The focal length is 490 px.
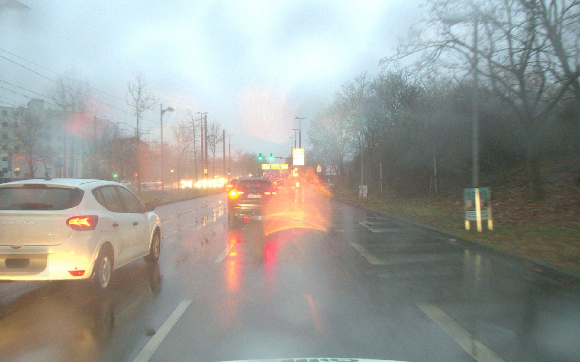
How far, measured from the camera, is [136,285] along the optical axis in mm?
7485

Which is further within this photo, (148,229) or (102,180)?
(148,229)

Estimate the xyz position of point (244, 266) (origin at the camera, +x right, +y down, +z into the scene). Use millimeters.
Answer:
(-1707, 2885, 16702)

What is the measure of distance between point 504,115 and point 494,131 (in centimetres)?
125

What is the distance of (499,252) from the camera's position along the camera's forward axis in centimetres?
1061

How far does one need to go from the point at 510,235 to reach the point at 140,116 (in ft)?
74.6

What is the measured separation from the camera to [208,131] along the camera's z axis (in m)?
54.6

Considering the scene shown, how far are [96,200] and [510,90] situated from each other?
55.0 ft

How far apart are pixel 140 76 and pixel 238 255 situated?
16167 mm

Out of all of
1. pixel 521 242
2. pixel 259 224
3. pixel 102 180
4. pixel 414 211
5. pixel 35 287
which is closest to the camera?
pixel 35 287

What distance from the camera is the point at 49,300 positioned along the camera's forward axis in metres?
5.24

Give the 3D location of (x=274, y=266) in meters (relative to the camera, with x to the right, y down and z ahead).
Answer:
(-0.69, 2.91, 16.85)

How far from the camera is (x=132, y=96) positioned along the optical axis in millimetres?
28635

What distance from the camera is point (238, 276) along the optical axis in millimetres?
16482

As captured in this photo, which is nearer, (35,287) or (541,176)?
(35,287)

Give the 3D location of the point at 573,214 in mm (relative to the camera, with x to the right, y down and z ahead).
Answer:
(8326, 1029, 14558)

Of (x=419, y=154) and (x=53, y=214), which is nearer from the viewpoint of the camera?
(x=53, y=214)

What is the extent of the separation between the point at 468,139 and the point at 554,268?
72.8 ft

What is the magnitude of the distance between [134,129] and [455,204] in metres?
18.5

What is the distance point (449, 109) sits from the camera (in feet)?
122

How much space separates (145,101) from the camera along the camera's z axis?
2893 centimetres

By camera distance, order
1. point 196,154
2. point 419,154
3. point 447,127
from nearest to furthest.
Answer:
point 447,127 → point 419,154 → point 196,154

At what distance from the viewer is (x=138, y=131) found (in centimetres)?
2900
